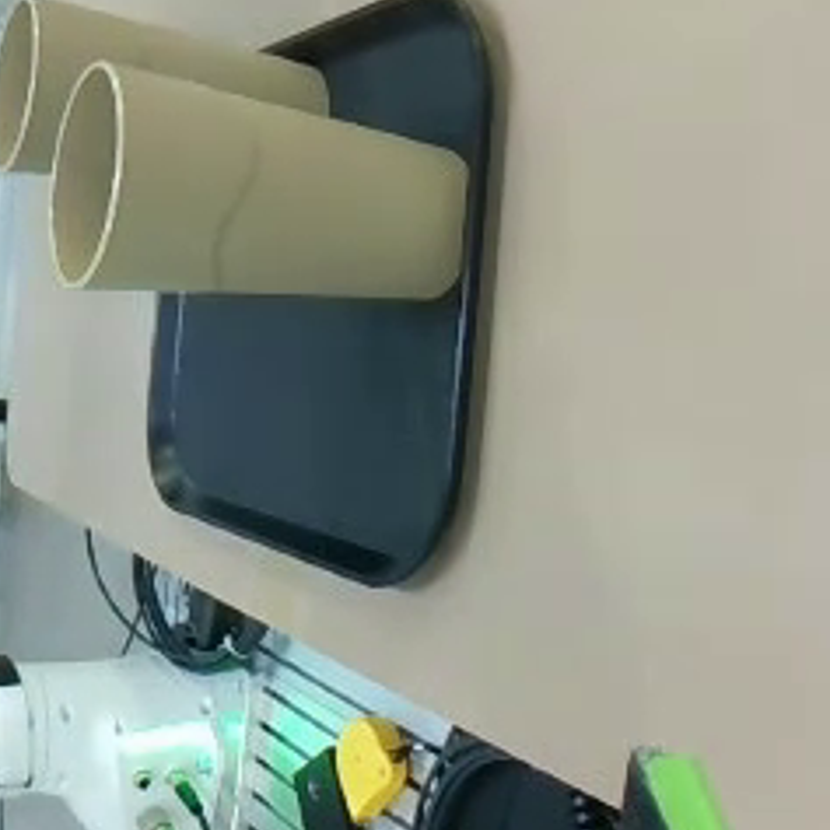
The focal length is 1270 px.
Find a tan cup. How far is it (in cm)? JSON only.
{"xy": [187, 190], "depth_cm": 44.4}
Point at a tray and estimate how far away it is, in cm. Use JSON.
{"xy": [309, 418], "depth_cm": 63.3}
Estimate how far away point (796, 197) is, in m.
0.359
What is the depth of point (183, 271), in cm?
46.6
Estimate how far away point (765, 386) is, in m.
0.369
